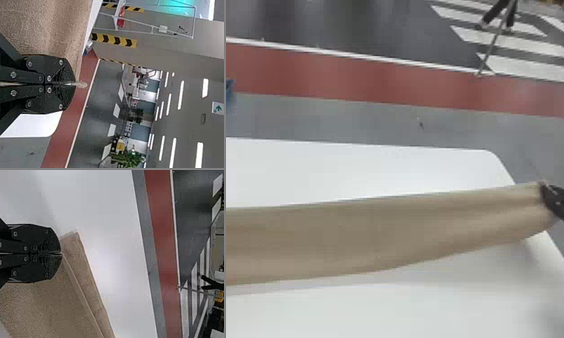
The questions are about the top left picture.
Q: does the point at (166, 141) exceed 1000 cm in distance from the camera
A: no
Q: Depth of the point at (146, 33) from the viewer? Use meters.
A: 2.313 m
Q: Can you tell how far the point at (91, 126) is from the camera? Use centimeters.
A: 391.6 cm
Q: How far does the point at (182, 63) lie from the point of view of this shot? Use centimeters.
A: 246.5 cm
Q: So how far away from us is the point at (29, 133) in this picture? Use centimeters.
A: 38.7 cm
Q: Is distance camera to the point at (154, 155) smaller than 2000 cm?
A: yes
